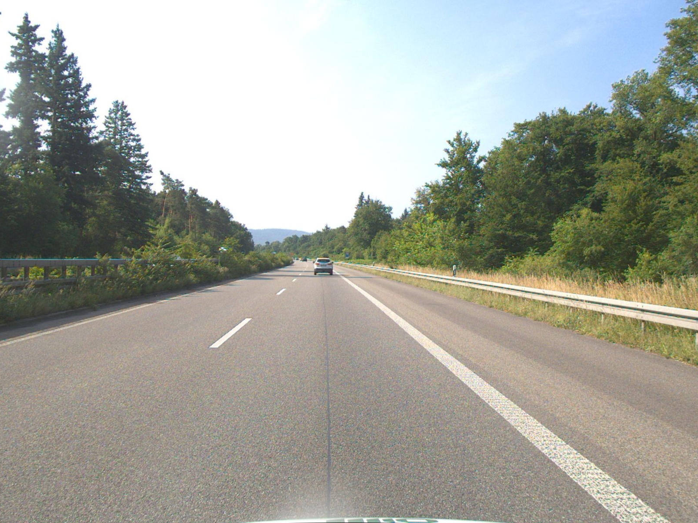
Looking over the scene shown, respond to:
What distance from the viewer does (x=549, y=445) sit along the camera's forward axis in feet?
19.8

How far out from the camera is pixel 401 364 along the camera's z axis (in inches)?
424

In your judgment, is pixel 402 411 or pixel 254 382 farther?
pixel 254 382

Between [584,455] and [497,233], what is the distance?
66802mm

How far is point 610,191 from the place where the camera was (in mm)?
49552

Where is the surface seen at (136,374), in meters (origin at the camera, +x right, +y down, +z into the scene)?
(-2.84, 1.44, 9.42)

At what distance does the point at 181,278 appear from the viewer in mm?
32920

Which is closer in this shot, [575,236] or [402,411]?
[402,411]

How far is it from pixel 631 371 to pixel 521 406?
131 inches

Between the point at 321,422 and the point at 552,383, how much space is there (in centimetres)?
371

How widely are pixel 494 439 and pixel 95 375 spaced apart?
221 inches

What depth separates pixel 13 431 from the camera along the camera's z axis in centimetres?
629

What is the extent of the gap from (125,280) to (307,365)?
49.4ft

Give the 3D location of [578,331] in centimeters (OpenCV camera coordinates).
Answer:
(515, 149, 1582)

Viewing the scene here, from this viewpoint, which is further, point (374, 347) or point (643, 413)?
point (374, 347)

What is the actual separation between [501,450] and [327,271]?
60.1 meters

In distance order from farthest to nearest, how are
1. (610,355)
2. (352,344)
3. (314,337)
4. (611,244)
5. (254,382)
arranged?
(611,244)
(314,337)
(352,344)
(610,355)
(254,382)

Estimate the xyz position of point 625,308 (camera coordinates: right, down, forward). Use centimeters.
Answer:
(576, 94, 1472)

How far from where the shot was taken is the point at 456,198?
76300 mm

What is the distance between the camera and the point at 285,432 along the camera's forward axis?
6.45 meters

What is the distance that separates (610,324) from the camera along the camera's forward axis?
14.4m

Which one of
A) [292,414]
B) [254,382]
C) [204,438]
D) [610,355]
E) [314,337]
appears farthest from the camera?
[314,337]

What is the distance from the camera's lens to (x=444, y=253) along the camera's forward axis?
59.7 meters
